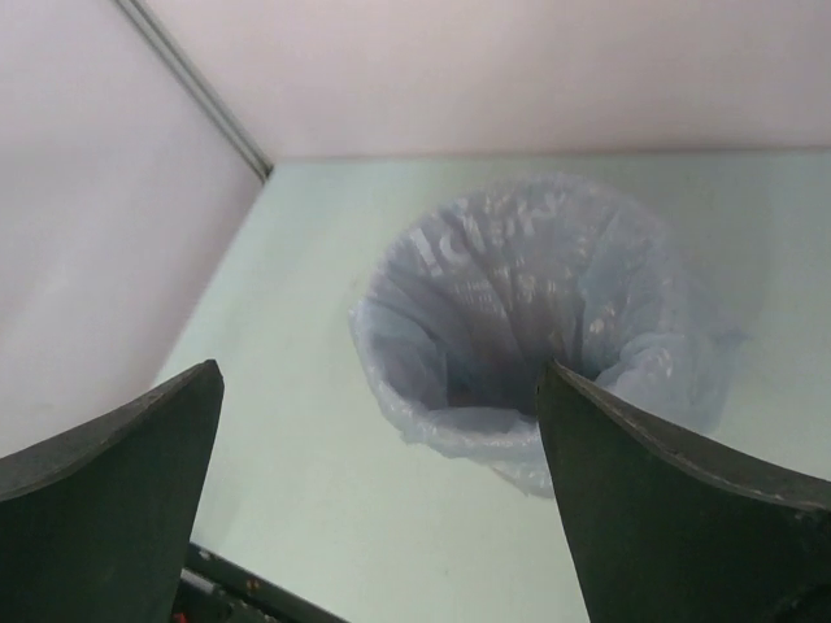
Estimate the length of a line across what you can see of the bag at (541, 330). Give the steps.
Real size: about 24.0 cm
Endpoints: (378, 401), (684, 269)
Size in the image = sqrt((684 - 378)^2 + (401 - 269)^2) = 333 px
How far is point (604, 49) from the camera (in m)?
0.69
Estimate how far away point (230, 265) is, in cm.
105.9
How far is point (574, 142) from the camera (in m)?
0.83
